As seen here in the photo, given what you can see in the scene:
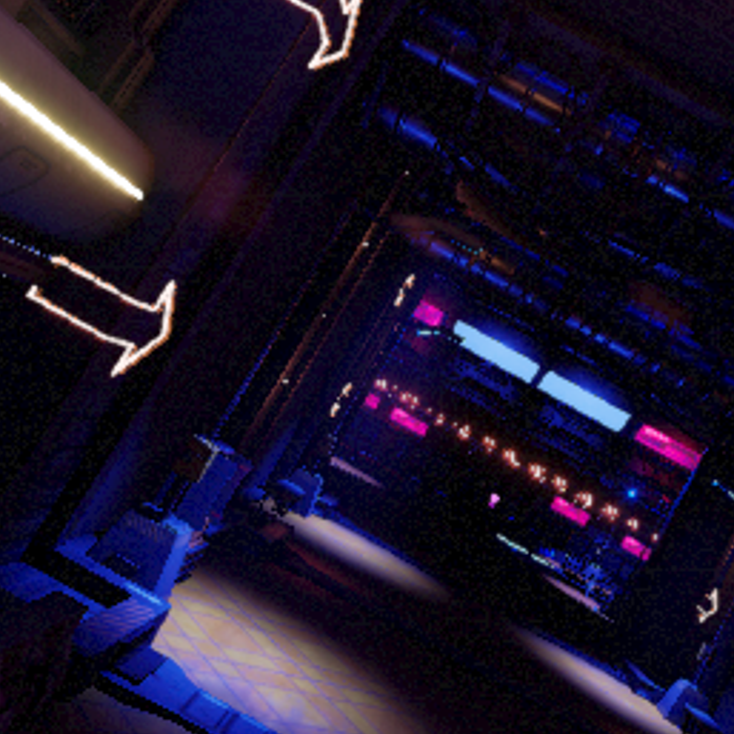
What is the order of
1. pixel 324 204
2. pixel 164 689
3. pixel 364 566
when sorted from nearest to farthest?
pixel 164 689 → pixel 324 204 → pixel 364 566

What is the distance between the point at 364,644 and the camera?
1606 cm

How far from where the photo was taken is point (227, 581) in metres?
15.5

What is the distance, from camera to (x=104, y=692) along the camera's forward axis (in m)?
9.65

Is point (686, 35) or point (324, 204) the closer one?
point (686, 35)

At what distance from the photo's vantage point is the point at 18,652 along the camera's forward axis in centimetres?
764

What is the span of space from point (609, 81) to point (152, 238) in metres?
6.97

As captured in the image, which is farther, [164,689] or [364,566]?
[364,566]

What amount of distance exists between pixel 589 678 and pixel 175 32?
2001 centimetres

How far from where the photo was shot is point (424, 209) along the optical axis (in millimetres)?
22423

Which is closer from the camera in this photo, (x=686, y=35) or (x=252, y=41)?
(x=252, y=41)

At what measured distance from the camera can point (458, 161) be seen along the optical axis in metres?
13.4

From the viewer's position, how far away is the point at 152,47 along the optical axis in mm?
9407

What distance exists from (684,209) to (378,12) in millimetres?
5098

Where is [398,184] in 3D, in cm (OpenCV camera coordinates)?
(72, -376, 1823)

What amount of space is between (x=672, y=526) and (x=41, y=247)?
33139mm

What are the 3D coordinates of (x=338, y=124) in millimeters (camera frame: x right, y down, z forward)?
(-361, -3718, 13702)

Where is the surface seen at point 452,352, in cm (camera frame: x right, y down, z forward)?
(456, -95, 4604)

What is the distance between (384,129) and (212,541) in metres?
7.63

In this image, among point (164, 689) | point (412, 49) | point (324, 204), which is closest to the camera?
point (164, 689)

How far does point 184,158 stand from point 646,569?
107 feet

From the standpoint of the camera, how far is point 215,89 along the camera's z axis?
9319 mm

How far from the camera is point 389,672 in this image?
1520cm
